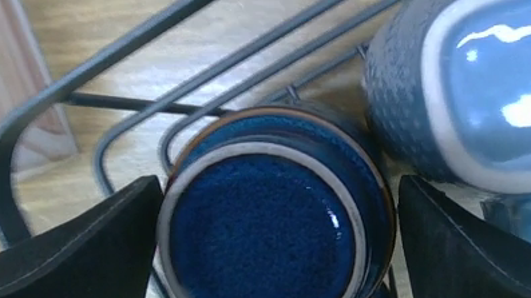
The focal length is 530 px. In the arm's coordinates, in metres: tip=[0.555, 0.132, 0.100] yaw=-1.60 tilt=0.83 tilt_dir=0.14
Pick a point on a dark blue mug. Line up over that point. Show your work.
Dark blue mug: at (278, 221)
Where the gripper would land: (277, 189)
Gap right in the image ≈ 0.006 m
Gap up in the image ≈ -0.003 m
Image right, in the arm's axes = (cos(yaw), sin(yaw)) = (cos(-1.60), sin(-1.60)) = (-0.029, -1.000)
Image up, in the arm's axes = (-sin(yaw), cos(yaw)) = (1.000, -0.029)
Move = gap right * image right + gap up * image up = 0.006 * (-0.029, -1.000) + (-0.003) * (1.000, -0.029) = (-0.003, -0.006) m
Goal = tip + move = (0.555, 0.132) + (-0.003, -0.006) = (0.552, 0.126) m
Distance to move = sqrt((-0.003)^2 + (-0.006)^2) = 0.007 m
Lined up to begin with (within 0.02 m)? 0.007 < 0.02, so yes
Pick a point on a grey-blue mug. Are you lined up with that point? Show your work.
Grey-blue mug: at (507, 80)
Where the gripper would land: (277, 189)
Gap right in the image ≈ 0.055 m
Gap up in the image ≈ 0.029 m
Image right, in the arm's axes = (cos(yaw), sin(yaw)) = (cos(-1.60), sin(-1.60)) = (-0.029, -1.000)
Image up, in the arm's axes = (-sin(yaw), cos(yaw)) = (1.000, -0.029)
Move = gap right * image right + gap up * image up = 0.055 * (-0.029, -1.000) + 0.029 * (1.000, -0.029) = (0.027, -0.056) m
Goal = tip + move = (0.555, 0.132) + (0.027, -0.056) = (0.582, 0.076) m
Distance to move = sqrt(0.027^2 + (-0.056)^2) = 0.062 m
Lined up (within 0.02 m)? 0.062 >= 0.02, so no
